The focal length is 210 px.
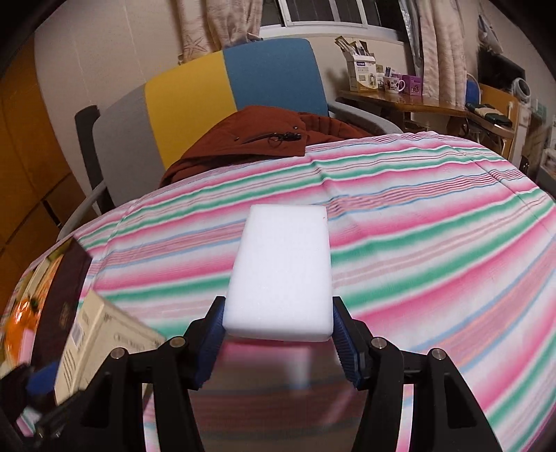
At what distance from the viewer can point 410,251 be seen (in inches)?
6.41

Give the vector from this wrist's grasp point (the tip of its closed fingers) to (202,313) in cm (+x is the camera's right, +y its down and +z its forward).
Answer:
(-6.2, 2.0, 3.0)

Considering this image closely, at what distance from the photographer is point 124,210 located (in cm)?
34.7

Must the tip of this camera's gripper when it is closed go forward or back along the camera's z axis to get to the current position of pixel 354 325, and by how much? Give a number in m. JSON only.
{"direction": "back", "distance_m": 0.043}

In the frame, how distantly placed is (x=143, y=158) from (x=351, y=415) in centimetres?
104.4

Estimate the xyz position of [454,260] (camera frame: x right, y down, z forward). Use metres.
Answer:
(0.159, 0.014, 0.142)

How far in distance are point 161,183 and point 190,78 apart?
0.59m

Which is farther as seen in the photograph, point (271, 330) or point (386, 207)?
point (386, 207)

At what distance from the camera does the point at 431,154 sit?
28.1 centimetres

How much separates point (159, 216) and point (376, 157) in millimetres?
347

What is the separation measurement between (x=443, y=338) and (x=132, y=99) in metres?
1.17

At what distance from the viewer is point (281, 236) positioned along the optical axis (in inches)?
5.49

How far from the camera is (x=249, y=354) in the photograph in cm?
12.9

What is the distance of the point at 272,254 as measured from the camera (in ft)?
0.42

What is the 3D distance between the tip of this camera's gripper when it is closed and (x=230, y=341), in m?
0.05

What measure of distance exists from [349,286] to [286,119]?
1.096 ft

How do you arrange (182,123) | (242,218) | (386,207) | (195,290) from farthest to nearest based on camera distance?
(182,123), (242,218), (386,207), (195,290)

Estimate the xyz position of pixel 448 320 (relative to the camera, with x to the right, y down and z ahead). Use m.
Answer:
(0.123, 0.055, 0.110)

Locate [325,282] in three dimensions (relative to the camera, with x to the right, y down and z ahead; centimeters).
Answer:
(2.7, 2.1, 11.6)

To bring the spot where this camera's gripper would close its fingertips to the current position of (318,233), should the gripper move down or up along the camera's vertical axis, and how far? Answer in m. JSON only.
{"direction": "up", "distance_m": 0.044}

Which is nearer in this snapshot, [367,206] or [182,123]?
[367,206]

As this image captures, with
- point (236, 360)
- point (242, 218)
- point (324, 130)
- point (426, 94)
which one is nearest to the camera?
point (236, 360)

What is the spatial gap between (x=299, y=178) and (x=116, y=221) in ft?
1.11

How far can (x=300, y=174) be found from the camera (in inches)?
11.41

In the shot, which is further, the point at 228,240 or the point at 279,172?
the point at 279,172

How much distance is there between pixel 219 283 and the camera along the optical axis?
0.18 meters

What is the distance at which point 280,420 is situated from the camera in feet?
0.30
